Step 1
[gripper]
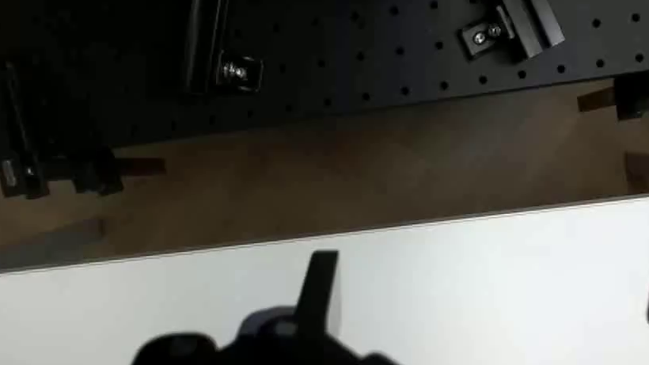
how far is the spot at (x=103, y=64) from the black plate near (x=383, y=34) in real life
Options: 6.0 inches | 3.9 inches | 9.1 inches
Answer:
9.1 inches
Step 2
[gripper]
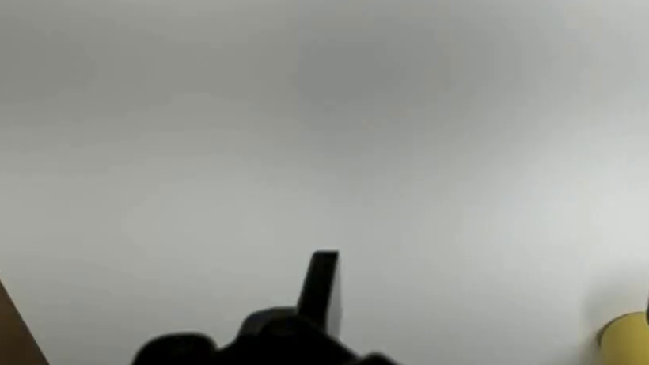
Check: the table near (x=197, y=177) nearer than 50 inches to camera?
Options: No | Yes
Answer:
Yes
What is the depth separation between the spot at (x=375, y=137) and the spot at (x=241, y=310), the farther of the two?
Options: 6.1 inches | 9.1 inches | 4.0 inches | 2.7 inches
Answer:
6.1 inches
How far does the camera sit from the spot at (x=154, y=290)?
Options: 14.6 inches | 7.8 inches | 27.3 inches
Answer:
27.3 inches
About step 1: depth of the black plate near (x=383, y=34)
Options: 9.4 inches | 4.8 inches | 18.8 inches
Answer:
18.8 inches
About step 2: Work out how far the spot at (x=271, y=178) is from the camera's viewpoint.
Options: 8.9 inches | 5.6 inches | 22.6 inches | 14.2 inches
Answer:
22.6 inches
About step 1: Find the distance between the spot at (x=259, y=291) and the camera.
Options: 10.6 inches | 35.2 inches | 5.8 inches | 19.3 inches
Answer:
19.3 inches
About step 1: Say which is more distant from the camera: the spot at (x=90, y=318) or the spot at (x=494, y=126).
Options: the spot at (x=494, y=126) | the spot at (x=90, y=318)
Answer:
the spot at (x=494, y=126)
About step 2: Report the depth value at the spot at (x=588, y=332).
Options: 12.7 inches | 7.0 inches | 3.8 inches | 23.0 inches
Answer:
23.0 inches
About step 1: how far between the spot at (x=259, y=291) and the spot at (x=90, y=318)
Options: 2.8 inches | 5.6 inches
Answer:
5.6 inches
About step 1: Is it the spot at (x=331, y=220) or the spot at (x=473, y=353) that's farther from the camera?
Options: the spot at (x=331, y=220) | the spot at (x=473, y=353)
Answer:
the spot at (x=331, y=220)
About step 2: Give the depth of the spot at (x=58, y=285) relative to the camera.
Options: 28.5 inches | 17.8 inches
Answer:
28.5 inches
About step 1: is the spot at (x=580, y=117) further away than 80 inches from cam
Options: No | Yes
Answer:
No
